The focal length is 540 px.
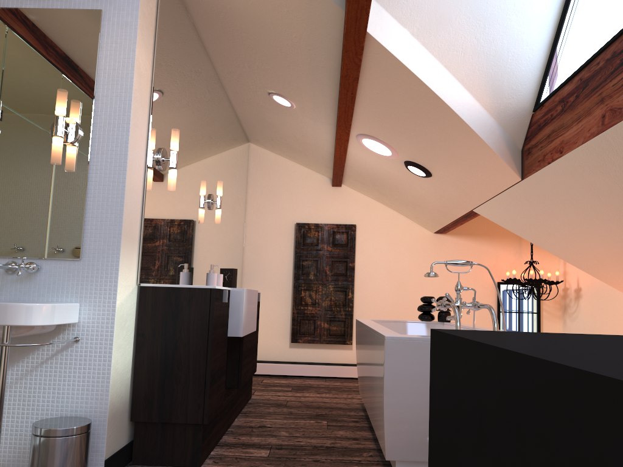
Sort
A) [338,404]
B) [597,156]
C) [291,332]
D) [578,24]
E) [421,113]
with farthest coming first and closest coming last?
[291,332]
[338,404]
[421,113]
[578,24]
[597,156]

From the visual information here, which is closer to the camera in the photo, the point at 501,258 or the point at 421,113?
the point at 421,113

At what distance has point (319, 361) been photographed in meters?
5.72

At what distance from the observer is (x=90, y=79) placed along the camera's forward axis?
96.2 inches

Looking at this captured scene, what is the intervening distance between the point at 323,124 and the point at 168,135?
5.18ft

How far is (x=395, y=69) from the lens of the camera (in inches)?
110

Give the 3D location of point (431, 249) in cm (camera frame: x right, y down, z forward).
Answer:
(128, -7, 579)

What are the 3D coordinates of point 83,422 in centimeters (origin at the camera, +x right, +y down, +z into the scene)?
(-92, 67, 216)

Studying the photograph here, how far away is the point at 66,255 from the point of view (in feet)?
7.67

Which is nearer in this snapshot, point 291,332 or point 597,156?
point 597,156

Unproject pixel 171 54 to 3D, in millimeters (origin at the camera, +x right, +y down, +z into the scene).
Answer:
(-773, -1111, 2984)

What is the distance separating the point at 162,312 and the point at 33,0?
1585 millimetres

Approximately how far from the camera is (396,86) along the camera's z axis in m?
2.97

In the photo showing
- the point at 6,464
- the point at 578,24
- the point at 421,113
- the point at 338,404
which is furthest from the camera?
the point at 338,404

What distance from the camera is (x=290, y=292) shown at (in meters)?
5.78

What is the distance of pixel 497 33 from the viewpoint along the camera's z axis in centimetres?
281

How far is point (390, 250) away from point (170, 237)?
3.21 meters

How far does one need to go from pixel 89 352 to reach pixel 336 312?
3.59m

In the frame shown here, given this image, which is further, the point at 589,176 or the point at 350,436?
the point at 350,436

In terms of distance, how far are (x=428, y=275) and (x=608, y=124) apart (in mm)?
997

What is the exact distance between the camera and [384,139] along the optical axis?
388 cm

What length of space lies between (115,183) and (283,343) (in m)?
3.63

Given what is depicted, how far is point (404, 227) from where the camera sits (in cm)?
582
